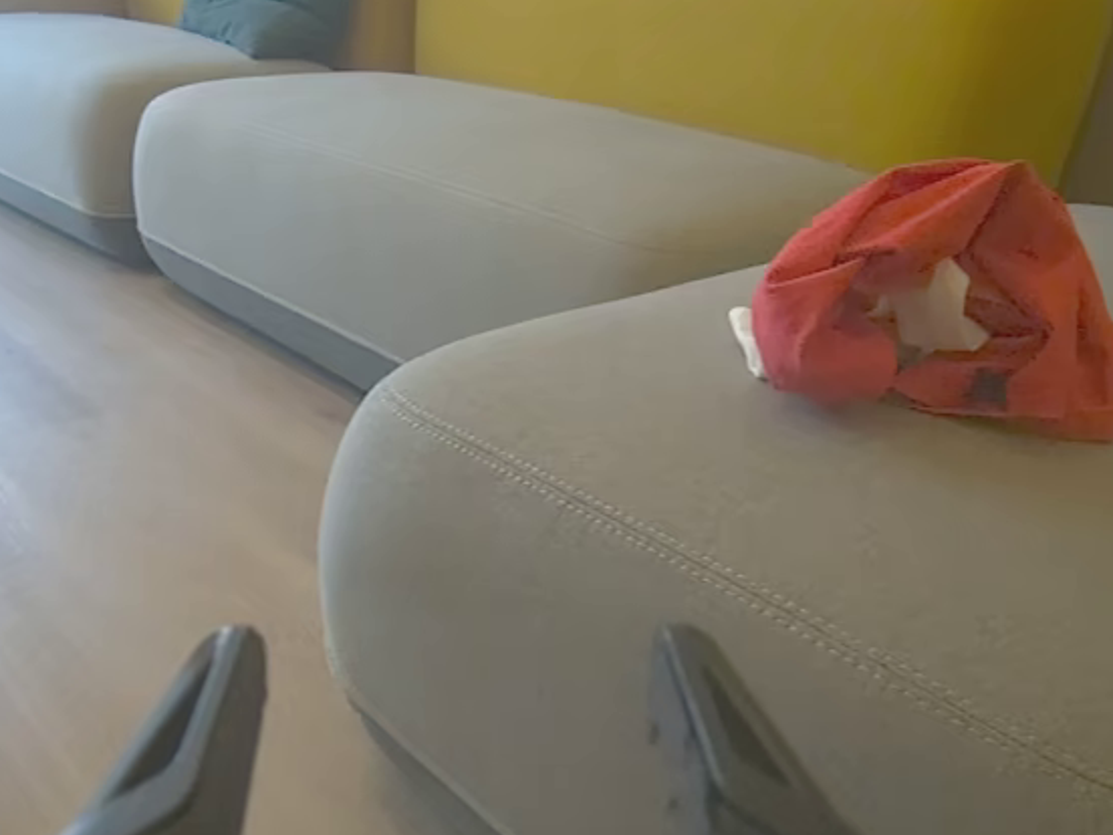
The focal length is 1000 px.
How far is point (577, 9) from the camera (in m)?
1.494
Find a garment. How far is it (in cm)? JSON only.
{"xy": [968, 210], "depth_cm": 47.8}
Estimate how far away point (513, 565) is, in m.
0.530
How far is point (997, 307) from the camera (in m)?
0.504
